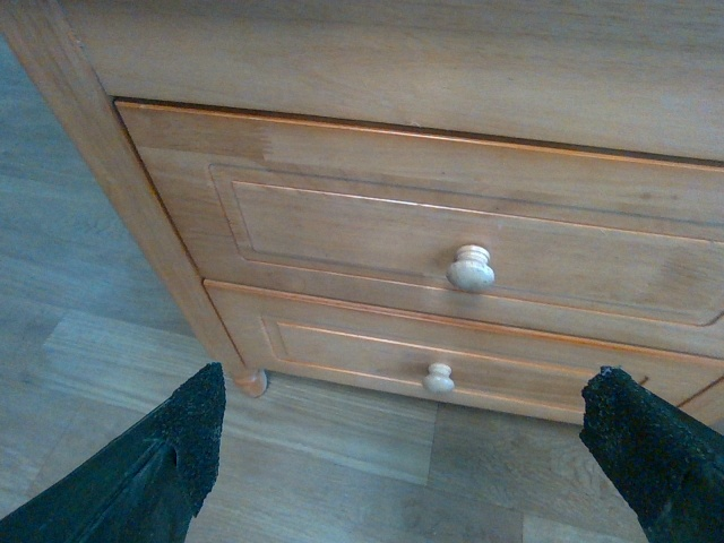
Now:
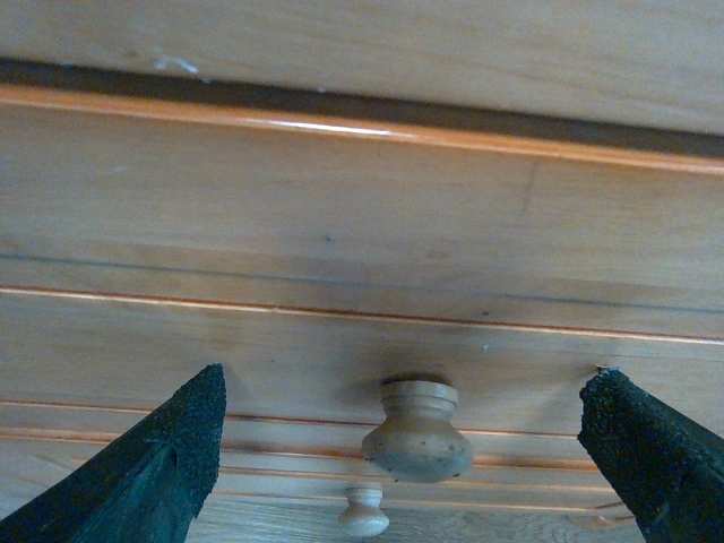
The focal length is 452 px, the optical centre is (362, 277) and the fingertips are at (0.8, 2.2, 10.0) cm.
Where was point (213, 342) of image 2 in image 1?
[388, 220]
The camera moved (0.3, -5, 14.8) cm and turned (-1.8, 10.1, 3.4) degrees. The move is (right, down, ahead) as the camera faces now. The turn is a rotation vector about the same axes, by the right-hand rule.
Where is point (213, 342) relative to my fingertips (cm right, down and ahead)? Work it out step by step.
Match in image 1: (388, 220)
Lens distortion: small
Corrected for the turn = (388, 220) rotated by (1.8, -10.1, -3.4) degrees = (304, 206)
Shift in y = 206 − 342 = -136 px
Pixels from centre = 206 − 277 = -71 px
Depth = (focal length × move down − pixels from centre × move ahead) ÷ shift = (452 × (-5) − (-71) × 14.8) ÷ (-136) = (-2260 − (-1050.8)) ÷ (-136) = -1209.2 ÷ (-136) = 8.9 cm
Right of the camera = (x − centre x) × depth ÷ focal length = (213 − 362) × 8.9 ÷ 452 = -2.9 cm
Down from the camera = (y − centre y) × depth ÷ focal length = (342 − 277) × 8.9 ÷ 452 = 1.3 cm
From the fingertips = (right, down, depth) − fingertips = (-2.9, 1.3, 8.9) − (0.8, 2.2, 10.0) = (-3.7, -0.9, -1.1) cm
If I closed now, would that point be between the fingertips? maybe
